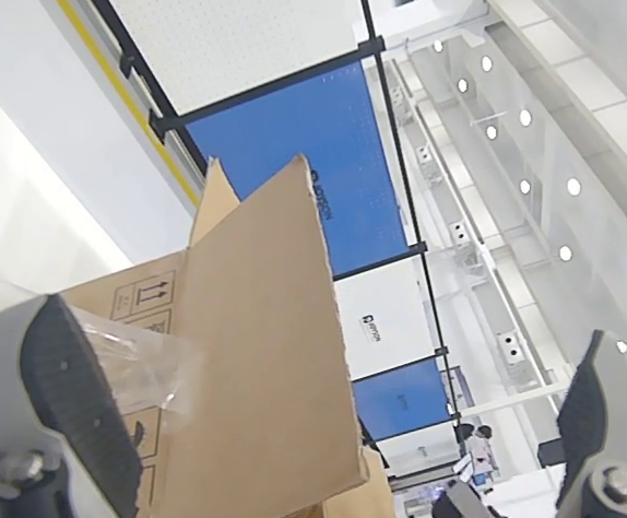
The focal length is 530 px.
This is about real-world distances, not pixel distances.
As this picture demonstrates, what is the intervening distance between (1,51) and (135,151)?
74.4cm

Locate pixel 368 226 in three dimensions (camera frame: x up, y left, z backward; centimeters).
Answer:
(20.2, -35.6, -335.1)

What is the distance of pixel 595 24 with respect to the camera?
6.204 metres

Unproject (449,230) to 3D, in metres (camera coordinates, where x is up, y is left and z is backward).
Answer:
(0.400, -1.902, -7.298)

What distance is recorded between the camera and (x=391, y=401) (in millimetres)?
4726

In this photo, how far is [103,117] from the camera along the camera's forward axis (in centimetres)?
216.4

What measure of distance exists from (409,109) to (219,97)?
18.934 feet

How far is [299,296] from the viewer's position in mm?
294

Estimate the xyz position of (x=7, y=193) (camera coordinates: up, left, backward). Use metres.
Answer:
(0.058, 0.272, -0.472)

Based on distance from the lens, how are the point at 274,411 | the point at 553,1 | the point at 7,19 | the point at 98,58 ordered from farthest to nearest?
the point at 553,1, the point at 98,58, the point at 7,19, the point at 274,411

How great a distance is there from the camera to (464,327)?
702.5 cm

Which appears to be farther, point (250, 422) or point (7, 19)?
point (7, 19)

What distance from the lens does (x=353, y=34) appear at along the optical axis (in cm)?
251.7

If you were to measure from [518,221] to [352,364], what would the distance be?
4404 mm

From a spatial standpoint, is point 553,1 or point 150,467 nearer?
point 150,467

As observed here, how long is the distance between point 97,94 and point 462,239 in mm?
5934

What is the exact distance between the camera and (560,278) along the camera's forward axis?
7202 mm

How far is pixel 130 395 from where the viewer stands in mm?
298

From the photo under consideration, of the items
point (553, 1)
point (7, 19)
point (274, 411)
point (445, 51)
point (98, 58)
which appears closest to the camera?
point (274, 411)

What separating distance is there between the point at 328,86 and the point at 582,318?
571.3 centimetres

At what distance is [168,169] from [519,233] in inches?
239.61

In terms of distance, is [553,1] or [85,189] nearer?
[85,189]

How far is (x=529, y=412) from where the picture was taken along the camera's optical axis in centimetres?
651.6
